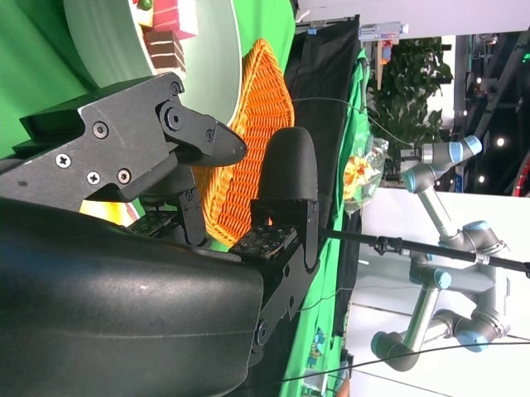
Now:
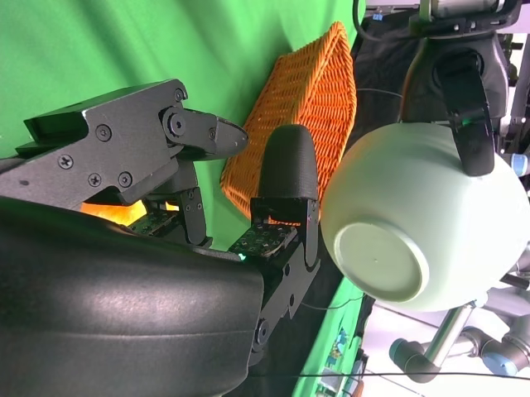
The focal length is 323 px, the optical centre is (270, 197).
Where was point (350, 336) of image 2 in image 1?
[329, 335]
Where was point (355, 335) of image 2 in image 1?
[334, 334]
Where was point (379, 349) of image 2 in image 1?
[362, 346]
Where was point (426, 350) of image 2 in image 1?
[404, 338]
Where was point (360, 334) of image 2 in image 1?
[340, 333]
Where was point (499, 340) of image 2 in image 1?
[469, 317]
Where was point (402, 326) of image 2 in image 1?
[380, 319]
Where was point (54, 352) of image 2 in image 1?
on the gripper
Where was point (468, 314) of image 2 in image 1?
[436, 297]
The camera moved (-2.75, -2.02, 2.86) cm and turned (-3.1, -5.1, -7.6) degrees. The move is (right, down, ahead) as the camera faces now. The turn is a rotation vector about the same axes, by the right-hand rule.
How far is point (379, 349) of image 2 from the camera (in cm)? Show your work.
In image 1: (362, 346)
Lens distortion: small
Corrected for the turn = (362, 346) rotated by (3.1, 5.1, 7.6) degrees = (371, 342)
Shift in x = 371 - 379 = -8 px, too small to triangulate
Estimated depth ≈ 161.4 cm
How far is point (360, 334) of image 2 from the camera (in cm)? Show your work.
In image 1: (340, 333)
Lens distortion: small
Corrected for the turn = (340, 333) rotated by (3.1, 5.1, 7.6) degrees = (351, 325)
Shift in x = 351 - 360 = -9 px, too small to triangulate
Estimated depth ≈ 122.3 cm
